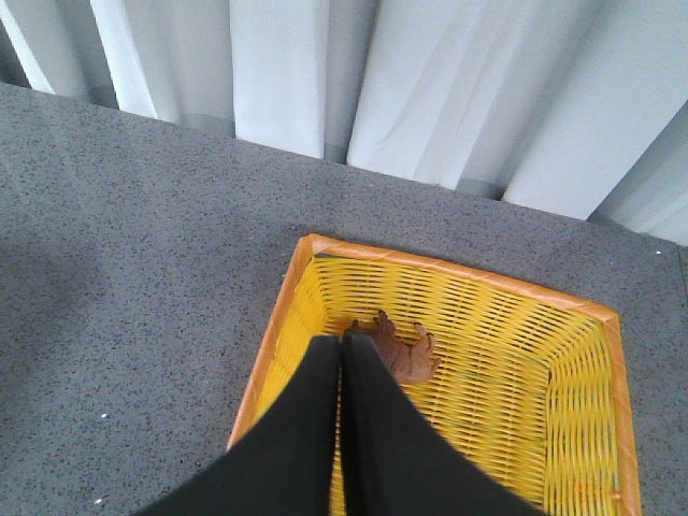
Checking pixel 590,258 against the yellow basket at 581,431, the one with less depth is the yellow basket at 581,431.
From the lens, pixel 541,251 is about fifty-seven centimetres away.
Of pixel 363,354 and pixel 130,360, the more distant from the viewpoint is pixel 130,360.
